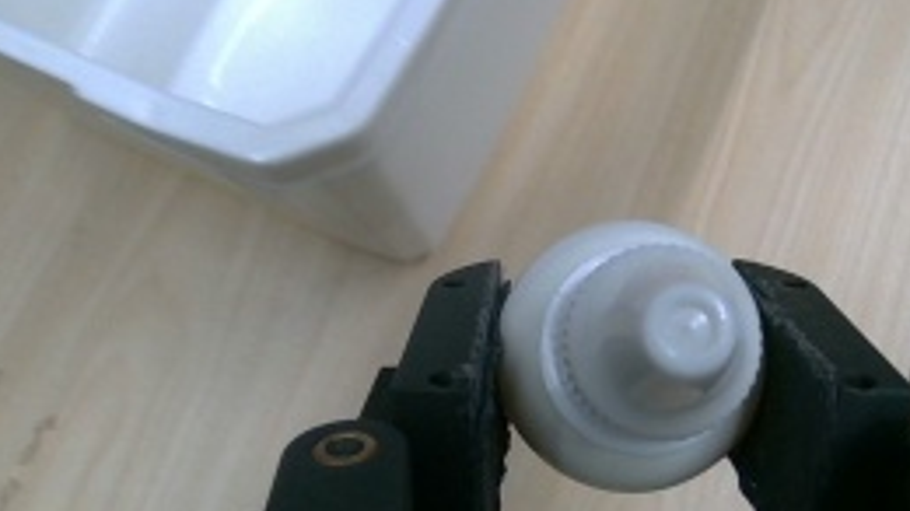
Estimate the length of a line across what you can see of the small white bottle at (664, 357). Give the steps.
Real size ≈ 2.9 cm
Edges: (505, 357), (761, 357)
Size in pixels = 761 - 505 = 256 px
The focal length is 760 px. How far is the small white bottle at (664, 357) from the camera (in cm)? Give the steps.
Distance = focal length × real size / size in pixels = 760 × 2.9 / 256 = 8.6 cm
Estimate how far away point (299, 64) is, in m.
0.279
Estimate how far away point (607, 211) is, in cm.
26.6
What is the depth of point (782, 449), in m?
0.084
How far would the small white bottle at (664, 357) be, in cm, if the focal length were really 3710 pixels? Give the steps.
Distance = focal length × real size / size in pixels = 3710 × 2.9 / 256 = 42.0 cm
